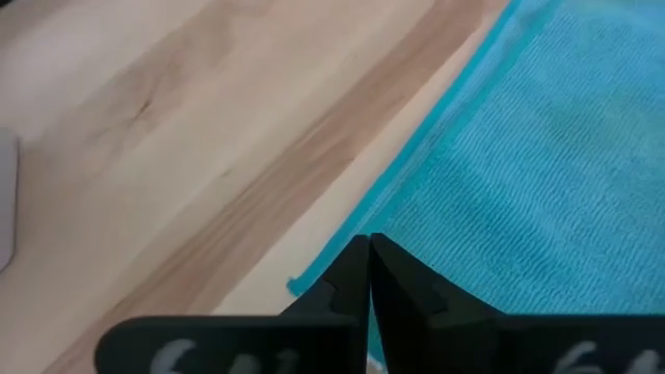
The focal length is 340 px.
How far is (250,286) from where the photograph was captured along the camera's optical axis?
141 millimetres

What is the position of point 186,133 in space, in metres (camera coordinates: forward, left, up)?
(0.167, 0.074, 0.028)

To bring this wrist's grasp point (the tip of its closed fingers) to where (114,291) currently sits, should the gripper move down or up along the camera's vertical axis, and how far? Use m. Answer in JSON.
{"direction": "down", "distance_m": 0.024}

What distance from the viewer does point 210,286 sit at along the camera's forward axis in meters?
0.142

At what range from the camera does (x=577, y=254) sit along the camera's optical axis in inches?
5.56

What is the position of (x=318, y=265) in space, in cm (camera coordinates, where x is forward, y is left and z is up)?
(14.3, 0.7, -3.2)

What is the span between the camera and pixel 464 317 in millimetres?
57

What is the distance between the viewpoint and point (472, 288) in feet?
0.453

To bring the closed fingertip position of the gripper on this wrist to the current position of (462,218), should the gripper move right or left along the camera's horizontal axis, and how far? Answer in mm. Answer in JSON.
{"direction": "right", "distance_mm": 46}

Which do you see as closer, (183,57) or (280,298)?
(280,298)

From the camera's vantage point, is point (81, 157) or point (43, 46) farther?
point (43, 46)

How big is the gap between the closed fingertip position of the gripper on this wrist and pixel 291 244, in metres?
0.048

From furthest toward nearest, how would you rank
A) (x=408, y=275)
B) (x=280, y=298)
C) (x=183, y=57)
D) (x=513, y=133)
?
(x=183, y=57)
(x=513, y=133)
(x=280, y=298)
(x=408, y=275)

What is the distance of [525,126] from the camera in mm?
162

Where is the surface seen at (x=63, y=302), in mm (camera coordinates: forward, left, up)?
(141, 115, -48)

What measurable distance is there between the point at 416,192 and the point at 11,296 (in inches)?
7.12

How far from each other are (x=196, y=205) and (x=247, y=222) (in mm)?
26

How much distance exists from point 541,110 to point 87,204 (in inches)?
8.78

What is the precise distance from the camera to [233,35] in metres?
0.187

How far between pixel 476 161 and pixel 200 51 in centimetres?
15.6

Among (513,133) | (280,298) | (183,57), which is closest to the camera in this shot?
(280,298)

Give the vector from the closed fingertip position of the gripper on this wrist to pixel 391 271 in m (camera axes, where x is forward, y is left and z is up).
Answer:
(-0.033, -0.003, 0.000)

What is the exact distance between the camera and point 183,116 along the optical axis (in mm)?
170

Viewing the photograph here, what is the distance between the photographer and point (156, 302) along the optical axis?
5.52 inches

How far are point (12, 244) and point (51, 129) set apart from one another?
0.059 meters

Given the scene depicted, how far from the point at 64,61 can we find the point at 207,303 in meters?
0.160

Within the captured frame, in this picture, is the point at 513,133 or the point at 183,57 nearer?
the point at 513,133
